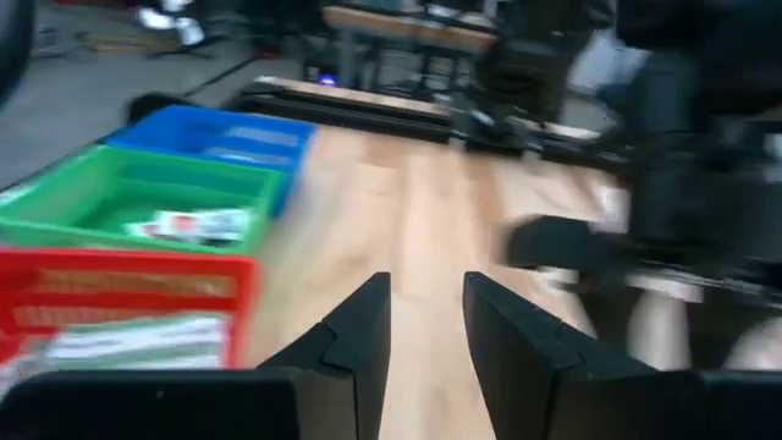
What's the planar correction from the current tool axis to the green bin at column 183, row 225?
Left: 16.9 cm, down: 4.7 cm
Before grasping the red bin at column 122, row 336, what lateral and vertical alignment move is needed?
Left: 14.9 cm, down: 6.8 cm
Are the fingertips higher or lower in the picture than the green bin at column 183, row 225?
Lower
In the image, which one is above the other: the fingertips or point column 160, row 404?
The fingertips
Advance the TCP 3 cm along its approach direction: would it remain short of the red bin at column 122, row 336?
Yes
